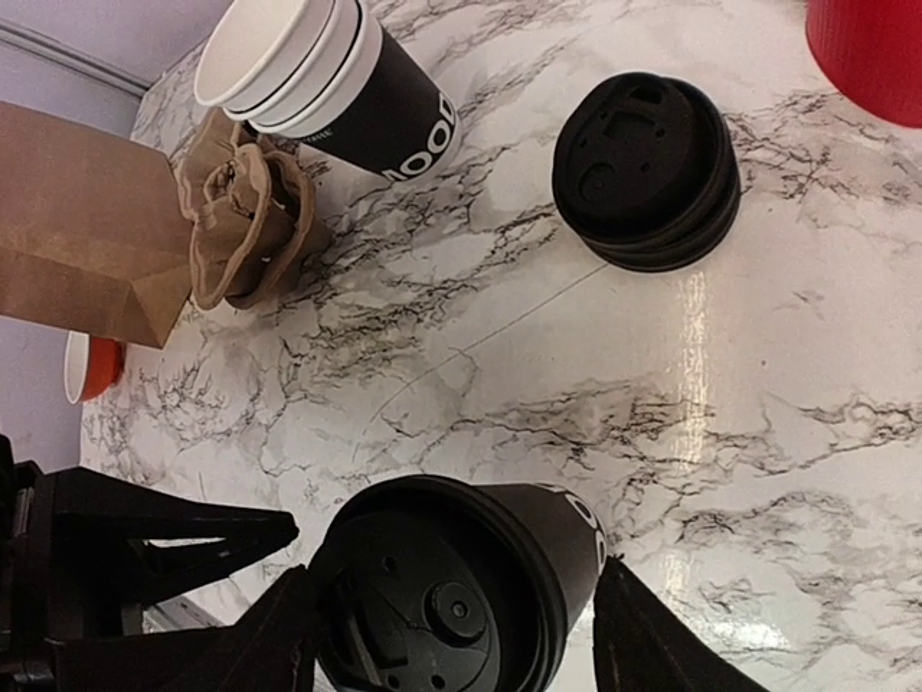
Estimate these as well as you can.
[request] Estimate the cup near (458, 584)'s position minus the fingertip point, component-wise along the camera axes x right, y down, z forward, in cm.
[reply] (0.1, 1.1, 2.4)
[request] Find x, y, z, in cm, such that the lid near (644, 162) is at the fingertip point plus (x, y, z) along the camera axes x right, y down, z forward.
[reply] (7.9, -12.5, 9.0)
